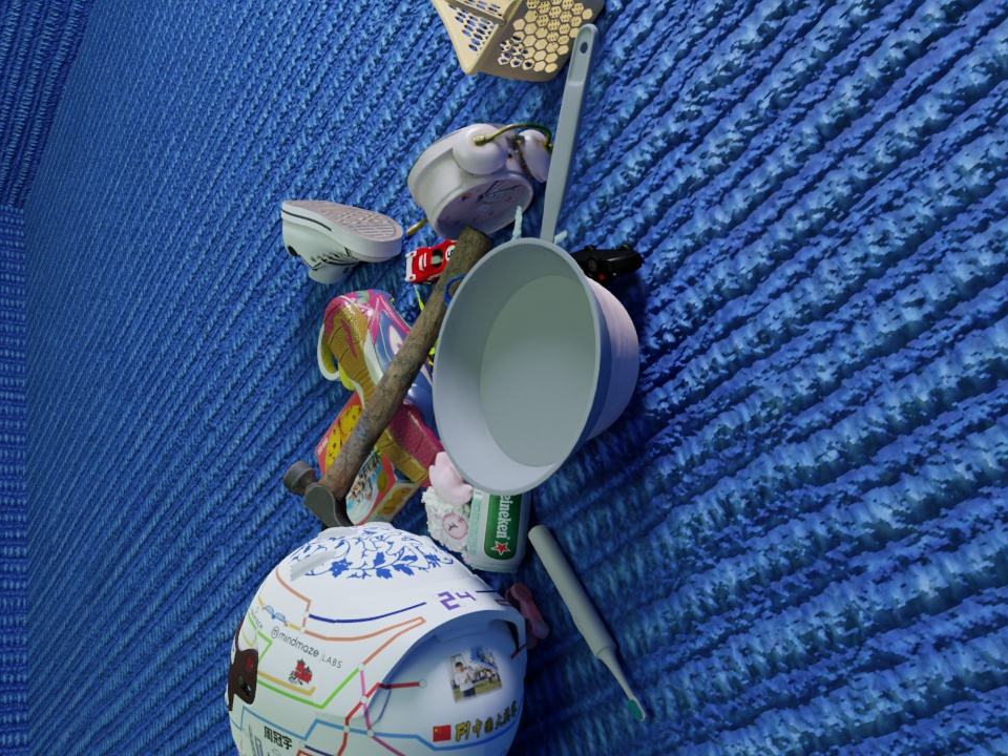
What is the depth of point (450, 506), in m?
0.909
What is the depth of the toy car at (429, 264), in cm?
103.5
